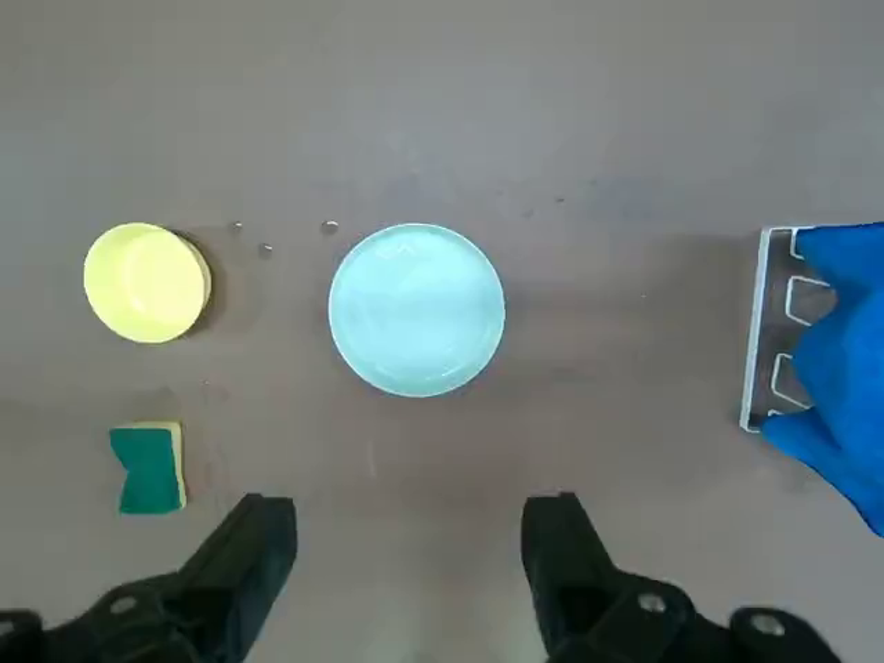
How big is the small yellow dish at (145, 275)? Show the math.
Real size ≈ 11.7 cm
Edges: (119, 334), (170, 232)
Size in pixels = √((170 − 119)² + (334 − 232)²) = 114 px
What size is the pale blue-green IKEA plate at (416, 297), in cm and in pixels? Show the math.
Real size ≈ 18.4 cm
Edges: (329, 310), (504, 310)
Size in pixels = 504 − 329 = 175 px
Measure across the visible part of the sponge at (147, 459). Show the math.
Real size ≈ 10.7 cm
Edges: (145, 421), (151, 512)
Size in pixels = √((151 − 145)² + (512 − 421)²) = 91 px
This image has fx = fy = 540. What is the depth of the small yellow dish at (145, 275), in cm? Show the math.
Distance = focal length × real size / size in pixels = 540 × 11.7 / 114 = 55.4 cm
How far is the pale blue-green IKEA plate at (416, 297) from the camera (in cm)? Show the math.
Distance = focal length × real size / size in pixels = 540 × 18.4 / 175 = 56.8 cm
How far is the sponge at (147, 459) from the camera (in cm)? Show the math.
Distance = focal length × real size / size in pixels = 540 × 10.7 / 91 = 63.5 cm
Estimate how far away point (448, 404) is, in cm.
60.0
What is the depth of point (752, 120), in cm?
53.4
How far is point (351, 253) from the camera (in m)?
0.544
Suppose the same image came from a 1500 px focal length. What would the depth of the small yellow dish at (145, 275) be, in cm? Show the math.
Distance = focal length × real size / size in pixels = 1500 × 11.7 / 114 = 153.9 cm
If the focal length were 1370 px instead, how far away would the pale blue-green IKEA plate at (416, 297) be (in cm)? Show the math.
Distance = focal length × real size / size in pixels = 1370 × 18.4 / 175 = 144.0 cm
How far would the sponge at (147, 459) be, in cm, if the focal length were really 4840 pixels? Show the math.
Distance = focal length × real size / size in pixels = 4840 × 10.7 / 91 = 569.1 cm
